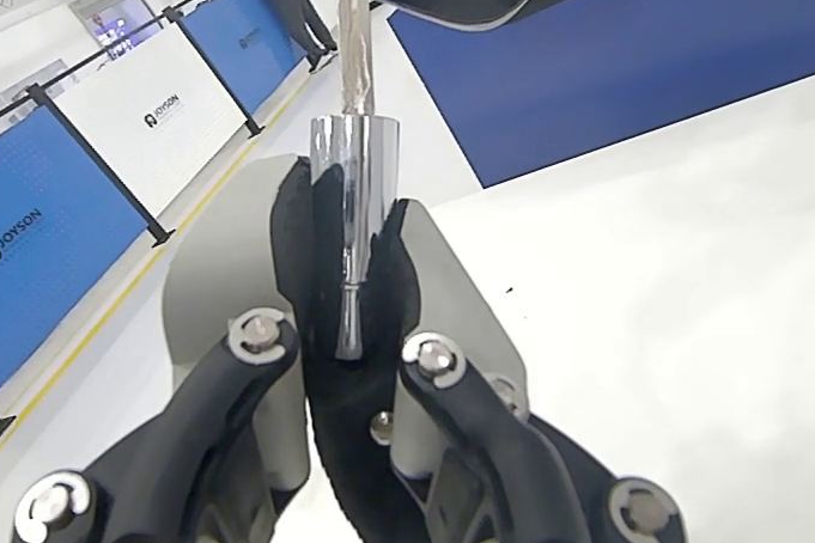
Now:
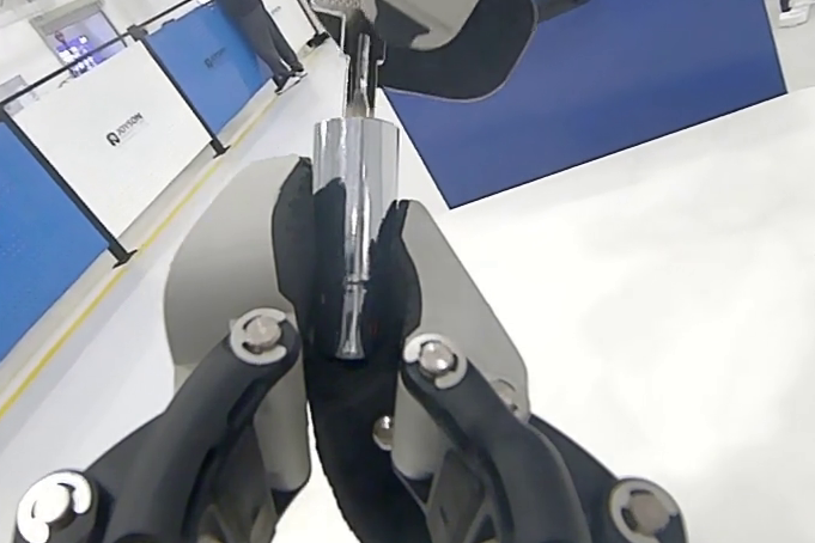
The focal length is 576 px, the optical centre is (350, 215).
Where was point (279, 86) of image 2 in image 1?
[313, 66]
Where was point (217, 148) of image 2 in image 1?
[252, 129]
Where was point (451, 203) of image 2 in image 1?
[485, 183]
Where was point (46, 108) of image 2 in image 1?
[85, 90]
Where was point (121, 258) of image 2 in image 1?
[160, 238]
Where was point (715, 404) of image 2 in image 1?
[756, 391]
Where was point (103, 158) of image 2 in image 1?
[141, 139]
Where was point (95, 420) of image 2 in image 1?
[136, 394]
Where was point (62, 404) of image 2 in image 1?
[106, 379]
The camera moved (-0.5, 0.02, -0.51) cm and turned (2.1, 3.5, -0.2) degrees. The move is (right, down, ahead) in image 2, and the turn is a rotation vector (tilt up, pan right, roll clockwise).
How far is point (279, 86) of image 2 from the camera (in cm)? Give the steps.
Match in image 1: (313, 66)
Lens distortion: small
With the camera's turn undone = (313, 66) rotated by (-2.1, -3.5, 0.2) degrees = (278, 87)
Shift in x = 278 - 279 = -1 px, too small to triangulate
Depth by eye ≈ 584.7 cm
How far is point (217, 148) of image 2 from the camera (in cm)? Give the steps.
Match in image 1: (252, 129)
Lens distortion: small
With the camera's turn undone = (252, 129) rotated by (-2.1, -3.5, 0.2) degrees = (216, 149)
Shift in x = 216 - 217 = -1 px, too small to triangulate
Depth by eye ≈ 485.3 cm
